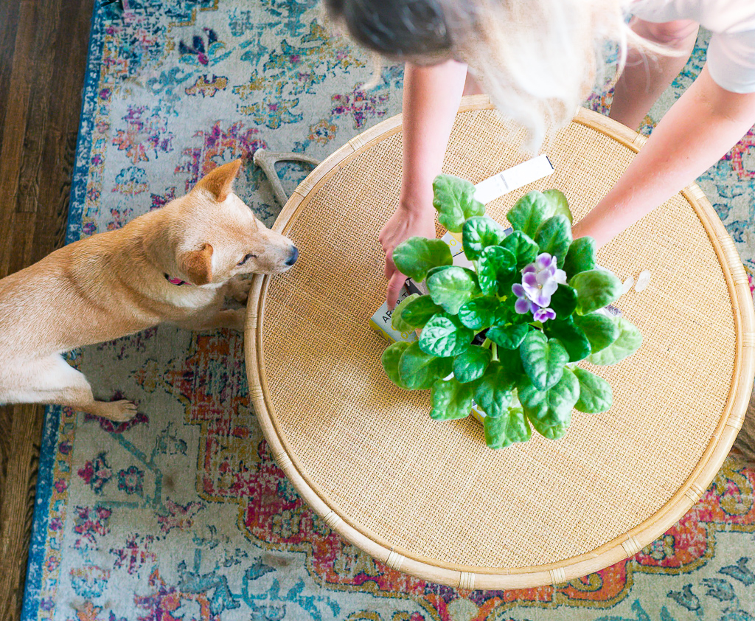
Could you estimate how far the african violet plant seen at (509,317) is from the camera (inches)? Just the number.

26.2

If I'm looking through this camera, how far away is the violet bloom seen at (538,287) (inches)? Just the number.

24.8

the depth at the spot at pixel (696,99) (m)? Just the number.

0.756

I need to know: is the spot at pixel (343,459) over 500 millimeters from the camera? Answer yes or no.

Yes.

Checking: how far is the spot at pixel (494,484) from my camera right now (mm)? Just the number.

920

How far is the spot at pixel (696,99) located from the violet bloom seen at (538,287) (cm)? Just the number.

33.3

